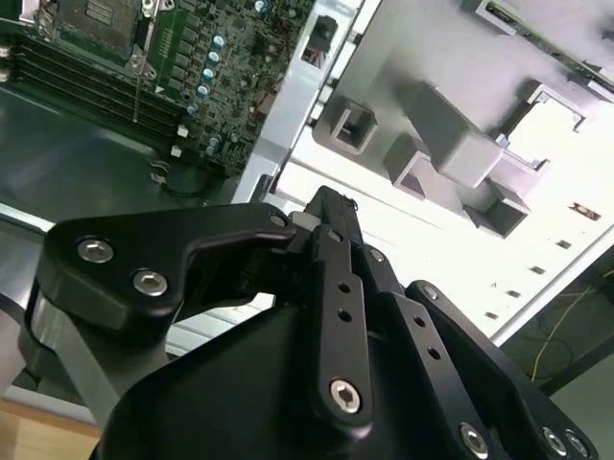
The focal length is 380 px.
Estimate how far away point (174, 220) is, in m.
0.090
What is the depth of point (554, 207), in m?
0.385
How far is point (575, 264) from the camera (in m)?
0.418
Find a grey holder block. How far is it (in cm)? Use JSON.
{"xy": [463, 153], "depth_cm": 20.8}
